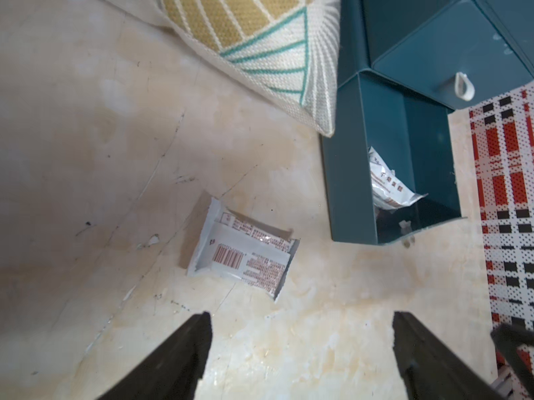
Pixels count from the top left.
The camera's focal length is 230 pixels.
(1) Distance and direction, both horizontal and vertical, from the gripper's aim to the patterned cushion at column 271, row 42?
Solution: 1.4 cm left and 10.2 cm up
(2) Estimate depth: the patterned cushion.
Solution: 11.1 cm
